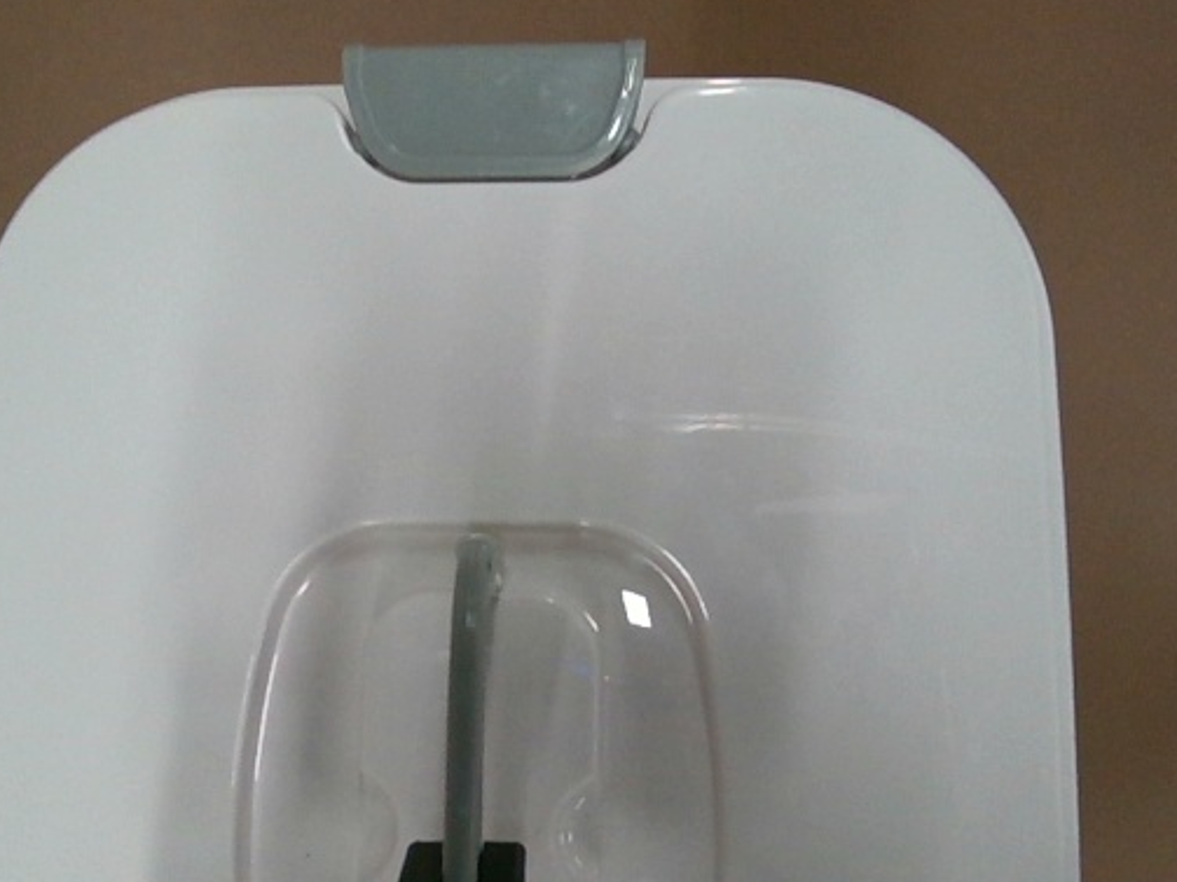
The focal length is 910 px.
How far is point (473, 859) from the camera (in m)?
0.151
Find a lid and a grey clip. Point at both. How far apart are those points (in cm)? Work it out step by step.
Lid: pixel (186, 450), depth ≈ 19.0 cm
Grey clip: pixel (494, 106), depth ≈ 18.0 cm
Difference in the image plane ≈ 9.4 cm
Depth difference = 19.0 - 18.0 = 1.0 cm
Distance = sqrt(difference in the image plane^2 + depth difference^2) = sqrt(9.4^2 + 1.0^2) = 9.5 cm
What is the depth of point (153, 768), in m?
0.184
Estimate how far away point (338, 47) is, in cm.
34.3
